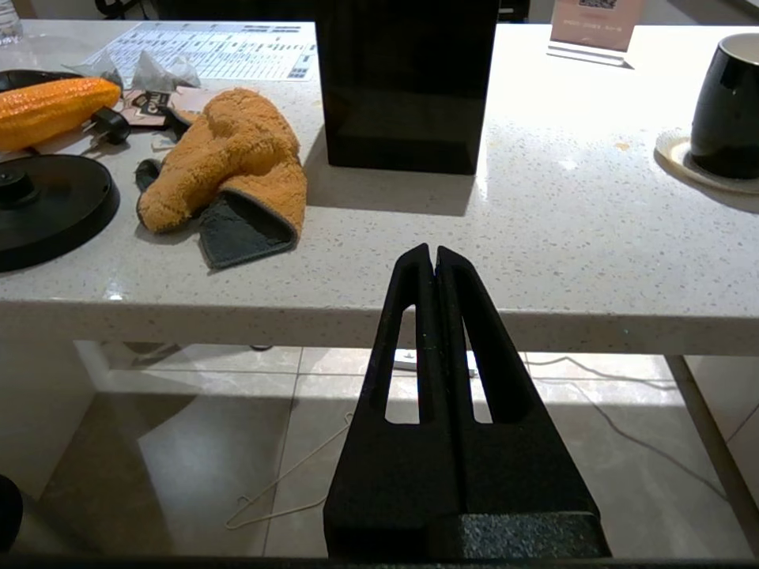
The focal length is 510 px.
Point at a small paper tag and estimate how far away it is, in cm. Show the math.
Pixel: (594, 22)
Opposite edges: (552, 26), (635, 26)
Apparent size = 635 - 552 = 83 px
True size ≈ 10.3 cm
Depth = focal length · true size / apparent size = 510 · 10.3 / 83 = 63.3 cm
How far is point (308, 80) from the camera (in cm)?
61.3
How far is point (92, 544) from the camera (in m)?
1.081
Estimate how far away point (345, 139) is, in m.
0.444
